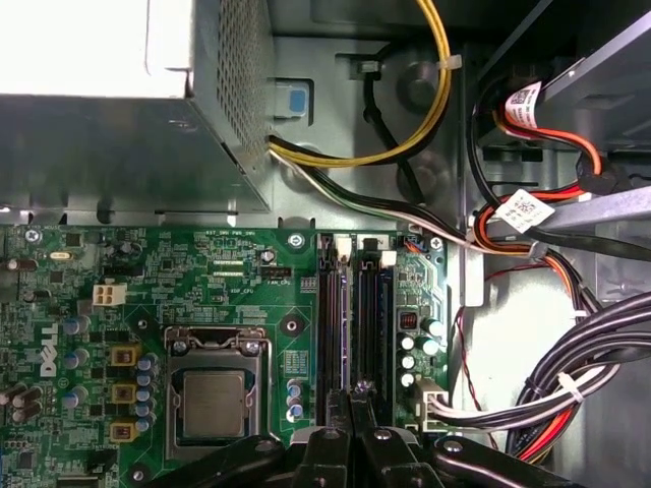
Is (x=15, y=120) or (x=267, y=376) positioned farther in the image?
(x=267, y=376)

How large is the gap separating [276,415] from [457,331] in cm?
10.6

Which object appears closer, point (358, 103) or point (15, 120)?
point (15, 120)

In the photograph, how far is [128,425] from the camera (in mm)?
195

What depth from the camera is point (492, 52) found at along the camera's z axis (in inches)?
8.67

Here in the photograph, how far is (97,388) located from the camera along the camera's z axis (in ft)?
0.657

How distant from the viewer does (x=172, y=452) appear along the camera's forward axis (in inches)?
7.73

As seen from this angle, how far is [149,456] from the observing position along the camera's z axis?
0.654ft

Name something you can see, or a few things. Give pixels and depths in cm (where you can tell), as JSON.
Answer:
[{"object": "green motherboard", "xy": [103, 356], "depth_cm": 20.1}, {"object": "yellow cable", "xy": [442, 71]}]

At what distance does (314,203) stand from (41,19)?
15.9 centimetres

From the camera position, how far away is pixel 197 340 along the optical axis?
201 mm

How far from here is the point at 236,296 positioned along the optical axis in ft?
0.673

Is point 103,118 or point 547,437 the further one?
point 547,437

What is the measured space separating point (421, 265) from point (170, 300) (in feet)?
0.426

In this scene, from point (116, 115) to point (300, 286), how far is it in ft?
0.466

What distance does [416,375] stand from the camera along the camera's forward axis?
19.7 centimetres

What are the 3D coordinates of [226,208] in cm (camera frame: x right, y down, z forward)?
(-4.9, -2.0, 20.1)

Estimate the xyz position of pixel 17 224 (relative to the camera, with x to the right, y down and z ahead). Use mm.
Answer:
(-155, -13, 202)
